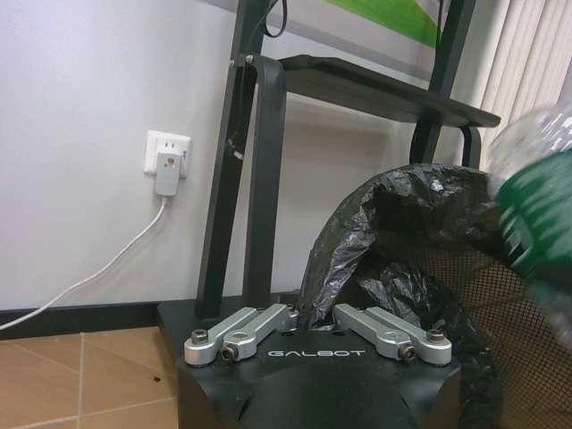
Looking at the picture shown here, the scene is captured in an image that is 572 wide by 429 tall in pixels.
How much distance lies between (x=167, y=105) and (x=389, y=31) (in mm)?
577

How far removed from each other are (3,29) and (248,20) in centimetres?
38.4

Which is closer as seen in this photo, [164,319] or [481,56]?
[164,319]

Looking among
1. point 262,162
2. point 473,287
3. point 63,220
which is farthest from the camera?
point 63,220

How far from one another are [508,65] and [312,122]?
1.753 feet

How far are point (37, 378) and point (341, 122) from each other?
0.816 m

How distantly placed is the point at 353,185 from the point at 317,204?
0.120 m

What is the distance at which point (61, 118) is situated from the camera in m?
0.615

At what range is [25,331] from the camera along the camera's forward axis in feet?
2.225

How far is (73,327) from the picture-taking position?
719 mm

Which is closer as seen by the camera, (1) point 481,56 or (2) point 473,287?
(2) point 473,287

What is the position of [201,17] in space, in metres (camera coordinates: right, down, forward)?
(-0.166, -0.389, 0.671)

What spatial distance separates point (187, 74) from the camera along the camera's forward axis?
0.689m

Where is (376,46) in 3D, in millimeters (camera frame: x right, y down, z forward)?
(221, -429, 868)

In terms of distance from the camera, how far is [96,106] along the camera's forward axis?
635 millimetres

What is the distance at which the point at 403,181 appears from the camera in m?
0.217

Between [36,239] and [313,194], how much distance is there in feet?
1.975

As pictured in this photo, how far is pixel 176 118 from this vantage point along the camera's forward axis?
27.65 inches

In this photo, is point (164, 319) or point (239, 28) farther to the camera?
point (164, 319)

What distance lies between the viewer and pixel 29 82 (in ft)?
1.905

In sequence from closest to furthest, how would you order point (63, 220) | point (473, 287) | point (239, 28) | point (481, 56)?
point (473, 287) → point (239, 28) → point (63, 220) → point (481, 56)

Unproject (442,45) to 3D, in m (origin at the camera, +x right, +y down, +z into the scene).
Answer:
(0.374, -0.421, 0.841)

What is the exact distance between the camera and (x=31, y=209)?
63.4cm
